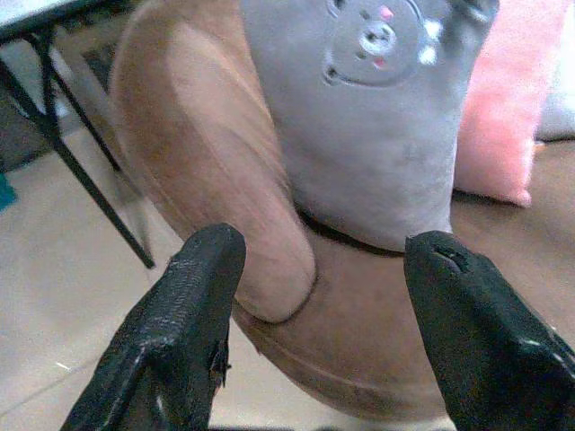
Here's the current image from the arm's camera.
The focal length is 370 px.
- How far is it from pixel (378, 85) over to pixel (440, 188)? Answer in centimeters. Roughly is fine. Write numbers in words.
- Sixteen centimetres
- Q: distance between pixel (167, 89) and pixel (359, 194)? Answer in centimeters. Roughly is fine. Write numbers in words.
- Twenty-eight centimetres
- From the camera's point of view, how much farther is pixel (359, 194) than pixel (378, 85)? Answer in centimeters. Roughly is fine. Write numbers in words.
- Eleven centimetres
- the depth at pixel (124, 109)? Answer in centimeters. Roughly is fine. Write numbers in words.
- Forty-six centimetres
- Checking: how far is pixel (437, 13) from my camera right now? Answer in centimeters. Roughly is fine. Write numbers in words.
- Twenty-seven centimetres
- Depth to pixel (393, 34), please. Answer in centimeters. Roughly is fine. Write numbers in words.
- Twenty-nine centimetres
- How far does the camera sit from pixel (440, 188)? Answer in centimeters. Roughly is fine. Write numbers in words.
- Forty-one centimetres
